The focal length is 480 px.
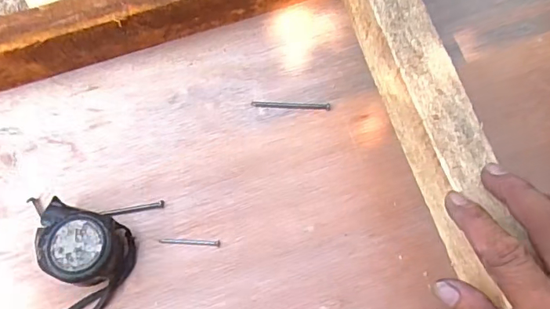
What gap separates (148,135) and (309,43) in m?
0.18

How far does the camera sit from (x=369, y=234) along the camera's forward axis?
16.71 inches

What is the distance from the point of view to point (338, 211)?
1.414 feet

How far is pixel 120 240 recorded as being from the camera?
403 millimetres

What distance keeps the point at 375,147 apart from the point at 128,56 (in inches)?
10.06

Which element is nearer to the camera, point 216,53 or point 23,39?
point 23,39

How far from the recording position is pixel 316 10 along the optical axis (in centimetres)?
49.5

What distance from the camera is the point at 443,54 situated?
1.122ft

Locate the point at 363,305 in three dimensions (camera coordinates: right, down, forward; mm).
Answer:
(75, 127, 405)

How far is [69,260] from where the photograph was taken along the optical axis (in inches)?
14.68

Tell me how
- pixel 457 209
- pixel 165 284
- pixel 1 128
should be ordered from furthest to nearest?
pixel 1 128 > pixel 165 284 > pixel 457 209

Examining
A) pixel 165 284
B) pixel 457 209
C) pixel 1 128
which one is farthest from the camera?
pixel 1 128

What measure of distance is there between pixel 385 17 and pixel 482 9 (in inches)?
7.62

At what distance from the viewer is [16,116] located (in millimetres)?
452

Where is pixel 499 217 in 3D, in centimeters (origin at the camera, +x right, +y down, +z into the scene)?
(13.8, 3.9, 29.7)

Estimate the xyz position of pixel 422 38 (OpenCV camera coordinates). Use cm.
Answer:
(10.6, -8.4, 34.7)

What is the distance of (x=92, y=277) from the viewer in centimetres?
37.3

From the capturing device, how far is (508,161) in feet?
1.43

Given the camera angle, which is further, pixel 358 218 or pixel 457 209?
pixel 358 218

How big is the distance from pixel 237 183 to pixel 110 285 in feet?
0.45

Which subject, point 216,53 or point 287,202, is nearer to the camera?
point 287,202

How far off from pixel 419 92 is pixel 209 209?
0.21 m

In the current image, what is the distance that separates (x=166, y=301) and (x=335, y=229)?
15.7cm
